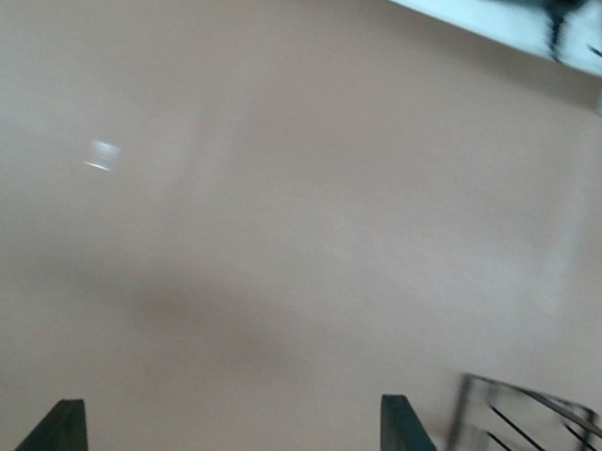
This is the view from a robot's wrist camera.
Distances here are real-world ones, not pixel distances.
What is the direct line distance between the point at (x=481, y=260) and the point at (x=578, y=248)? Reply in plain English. Somewhere around 10.4 cm.
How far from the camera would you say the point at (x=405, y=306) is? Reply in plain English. Approximately 54.2 cm.
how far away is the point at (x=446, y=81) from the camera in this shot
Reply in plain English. The depth is 55.9 cm.
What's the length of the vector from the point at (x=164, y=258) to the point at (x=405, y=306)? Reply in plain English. About 26.6 cm.
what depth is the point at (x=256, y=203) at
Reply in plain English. Roughly 54.6 cm from the viewpoint.
